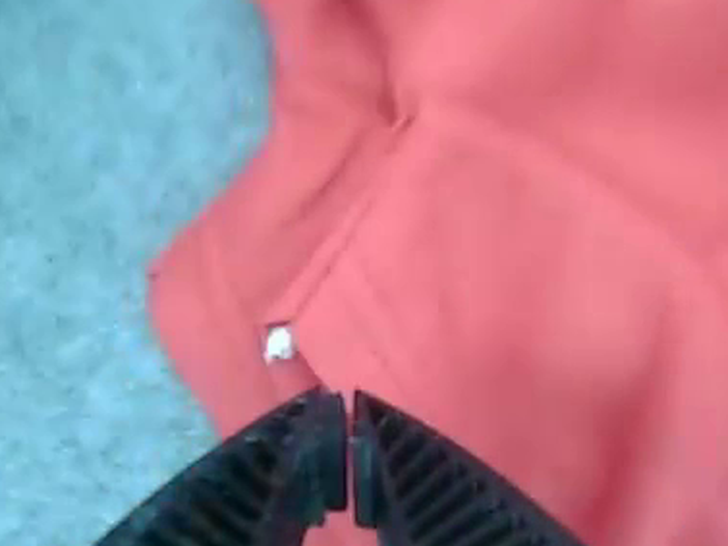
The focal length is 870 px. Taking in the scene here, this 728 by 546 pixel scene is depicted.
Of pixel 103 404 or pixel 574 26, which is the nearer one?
pixel 574 26

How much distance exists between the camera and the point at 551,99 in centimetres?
15.1

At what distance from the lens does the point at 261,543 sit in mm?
100

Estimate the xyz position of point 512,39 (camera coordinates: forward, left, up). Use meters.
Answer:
(0.148, -0.025, 0.039)

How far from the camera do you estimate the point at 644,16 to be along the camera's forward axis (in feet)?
0.475

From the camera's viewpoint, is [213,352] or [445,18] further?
[213,352]

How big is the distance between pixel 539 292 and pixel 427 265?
0.021 metres

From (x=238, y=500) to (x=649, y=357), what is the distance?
0.089 meters

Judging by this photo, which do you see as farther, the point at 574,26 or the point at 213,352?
the point at 213,352

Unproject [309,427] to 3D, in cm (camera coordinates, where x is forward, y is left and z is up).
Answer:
(12.4, 0.8, -2.2)

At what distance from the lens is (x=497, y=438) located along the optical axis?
0.172 m

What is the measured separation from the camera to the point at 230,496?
0.353 feet

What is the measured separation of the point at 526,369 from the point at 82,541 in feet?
0.318

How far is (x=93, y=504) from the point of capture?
178mm

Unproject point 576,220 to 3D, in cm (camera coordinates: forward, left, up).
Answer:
(15.7, -3.8, 0.9)

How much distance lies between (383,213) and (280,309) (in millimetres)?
26

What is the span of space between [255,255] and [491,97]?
0.166 ft

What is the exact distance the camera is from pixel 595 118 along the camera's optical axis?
0.152 meters

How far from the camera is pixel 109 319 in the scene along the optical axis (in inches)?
6.47

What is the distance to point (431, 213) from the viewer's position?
0.158m
